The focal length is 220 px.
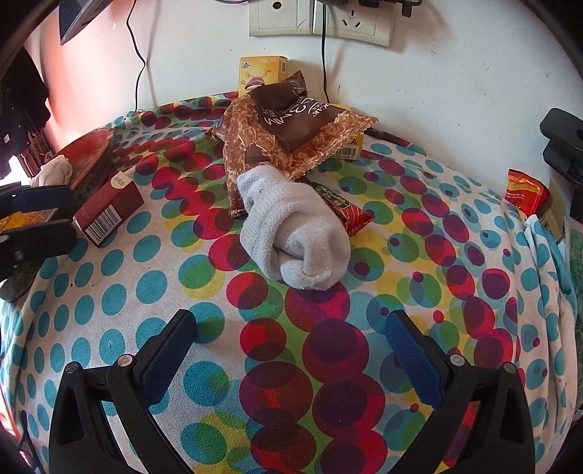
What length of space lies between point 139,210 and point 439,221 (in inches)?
10.03

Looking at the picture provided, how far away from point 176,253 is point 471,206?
26.2 centimetres

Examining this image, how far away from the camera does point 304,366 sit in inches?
3.88

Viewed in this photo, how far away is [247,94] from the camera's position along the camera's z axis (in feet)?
0.455

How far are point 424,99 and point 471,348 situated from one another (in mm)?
239

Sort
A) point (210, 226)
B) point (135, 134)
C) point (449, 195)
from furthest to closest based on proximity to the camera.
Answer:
point (135, 134), point (449, 195), point (210, 226)

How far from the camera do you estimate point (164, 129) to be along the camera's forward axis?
0.260 metres

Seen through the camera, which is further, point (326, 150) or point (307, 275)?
point (326, 150)

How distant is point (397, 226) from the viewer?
0.493ft

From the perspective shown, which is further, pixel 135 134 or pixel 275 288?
pixel 135 134

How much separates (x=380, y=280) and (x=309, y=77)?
0.240 meters

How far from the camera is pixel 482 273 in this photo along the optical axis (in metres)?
0.125

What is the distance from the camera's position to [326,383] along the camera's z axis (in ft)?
0.307

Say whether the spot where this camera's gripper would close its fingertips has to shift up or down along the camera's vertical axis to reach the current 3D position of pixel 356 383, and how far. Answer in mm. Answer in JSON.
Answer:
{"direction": "down", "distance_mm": 30}

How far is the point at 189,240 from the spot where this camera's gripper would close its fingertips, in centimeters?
8.3

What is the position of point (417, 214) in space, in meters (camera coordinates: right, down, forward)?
(0.101, -0.027, 0.158)

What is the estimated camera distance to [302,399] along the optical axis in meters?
0.089

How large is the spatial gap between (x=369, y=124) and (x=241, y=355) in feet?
0.514

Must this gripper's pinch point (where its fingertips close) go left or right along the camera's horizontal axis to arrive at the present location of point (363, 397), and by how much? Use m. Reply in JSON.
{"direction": "right", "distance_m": 0.034}

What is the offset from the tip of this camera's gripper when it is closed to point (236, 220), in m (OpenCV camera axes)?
(-0.039, -0.056, 0.023)

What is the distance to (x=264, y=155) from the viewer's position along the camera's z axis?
13.5 cm

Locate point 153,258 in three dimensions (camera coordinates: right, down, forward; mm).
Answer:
(-94, 7, 134)

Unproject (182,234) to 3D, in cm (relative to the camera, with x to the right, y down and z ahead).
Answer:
(-7.7, -0.9, 14.5)

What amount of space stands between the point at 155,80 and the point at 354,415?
529 mm

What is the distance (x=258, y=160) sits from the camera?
0.448 ft

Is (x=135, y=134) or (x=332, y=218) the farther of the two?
(x=135, y=134)

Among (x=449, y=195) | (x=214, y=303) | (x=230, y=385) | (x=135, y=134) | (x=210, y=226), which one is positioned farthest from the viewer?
(x=135, y=134)
